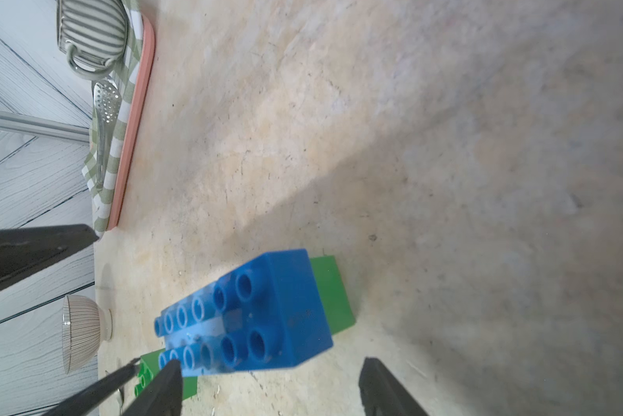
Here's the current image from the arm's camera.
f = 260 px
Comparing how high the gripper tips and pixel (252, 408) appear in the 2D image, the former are higher.
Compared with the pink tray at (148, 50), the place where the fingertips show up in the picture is lower.
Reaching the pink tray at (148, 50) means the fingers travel 6 inches to the left, 4 inches up and 11 inches forward.
